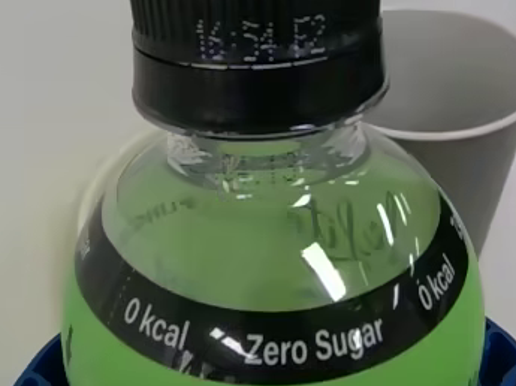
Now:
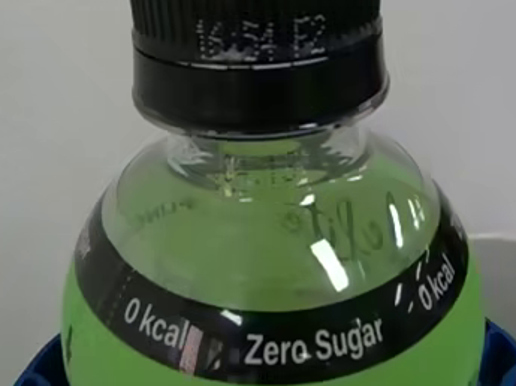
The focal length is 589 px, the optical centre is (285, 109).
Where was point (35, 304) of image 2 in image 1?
[118, 16]
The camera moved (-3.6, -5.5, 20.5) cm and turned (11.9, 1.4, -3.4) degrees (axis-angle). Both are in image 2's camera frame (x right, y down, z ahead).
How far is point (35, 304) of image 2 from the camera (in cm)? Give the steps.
Match in image 1: (118, 16)
Lens distortion: small
With the camera's turn undone = (118, 16) rotated by (-11.9, -1.4, 3.4) degrees = (107, 129)
Shift in y = 129 - 304 = -175 px
Pixels from centre = 129 - 109 = 20 px
Depth = (focal length * move down - pixels from centre * move ahead) / shift = (589 * (-5.5) - 20 * 20.5) / (-175) = (-3239.5 - 410) / (-175) = -3649.5 / (-175) = 20.9 cm
